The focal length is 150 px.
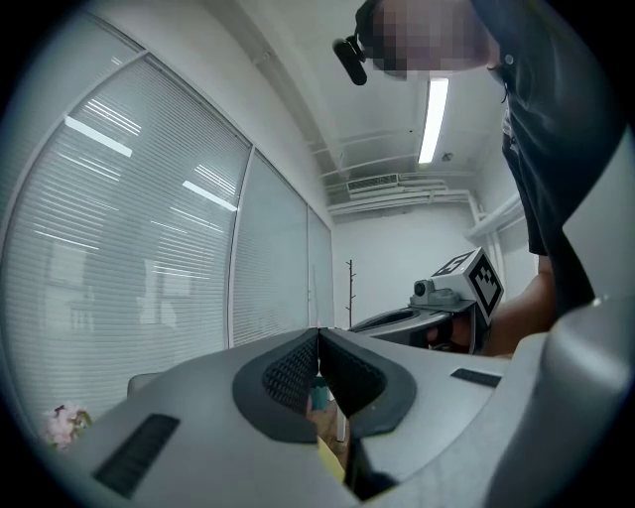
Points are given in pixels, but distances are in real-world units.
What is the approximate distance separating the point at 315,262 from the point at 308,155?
180.8cm

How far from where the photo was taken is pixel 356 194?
2.65m

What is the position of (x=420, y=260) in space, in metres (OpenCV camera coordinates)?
(1.904, 0.085, 2.452)

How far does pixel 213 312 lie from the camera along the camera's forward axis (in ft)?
2.36

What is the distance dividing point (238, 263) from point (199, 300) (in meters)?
0.34

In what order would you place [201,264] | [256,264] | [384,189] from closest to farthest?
[201,264] → [256,264] → [384,189]

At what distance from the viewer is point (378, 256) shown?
8.917 feet

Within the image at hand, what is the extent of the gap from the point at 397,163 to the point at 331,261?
2273 mm

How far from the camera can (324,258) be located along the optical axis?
99.38 inches

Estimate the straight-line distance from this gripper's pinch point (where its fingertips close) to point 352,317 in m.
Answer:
2.76

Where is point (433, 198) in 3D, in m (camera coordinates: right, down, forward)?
(2.191, -1.074, 2.322)

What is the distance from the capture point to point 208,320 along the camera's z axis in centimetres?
67.9

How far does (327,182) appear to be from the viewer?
9.789ft

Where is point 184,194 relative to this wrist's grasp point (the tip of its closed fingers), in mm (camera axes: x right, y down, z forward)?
(-698, -372, 493)

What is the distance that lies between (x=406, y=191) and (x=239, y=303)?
3001 millimetres

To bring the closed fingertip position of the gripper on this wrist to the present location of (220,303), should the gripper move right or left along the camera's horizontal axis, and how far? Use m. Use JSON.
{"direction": "left", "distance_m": 0.565}

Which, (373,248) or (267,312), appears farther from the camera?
(373,248)

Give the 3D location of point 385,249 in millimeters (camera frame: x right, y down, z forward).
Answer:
(1307, -120, 2709)

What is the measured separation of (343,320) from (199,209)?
2.65m

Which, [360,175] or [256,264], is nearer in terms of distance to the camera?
[256,264]

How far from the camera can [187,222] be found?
62.6 cm

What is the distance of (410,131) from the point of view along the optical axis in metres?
1.74

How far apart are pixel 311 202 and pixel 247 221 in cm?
132.7

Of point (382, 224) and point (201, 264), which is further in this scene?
point (382, 224)

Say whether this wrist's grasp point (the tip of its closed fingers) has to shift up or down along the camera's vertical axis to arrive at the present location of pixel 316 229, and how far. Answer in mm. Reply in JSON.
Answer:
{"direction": "up", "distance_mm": 457}

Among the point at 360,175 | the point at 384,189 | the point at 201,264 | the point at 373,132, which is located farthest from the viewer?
the point at 360,175

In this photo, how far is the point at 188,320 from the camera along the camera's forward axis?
0.57m
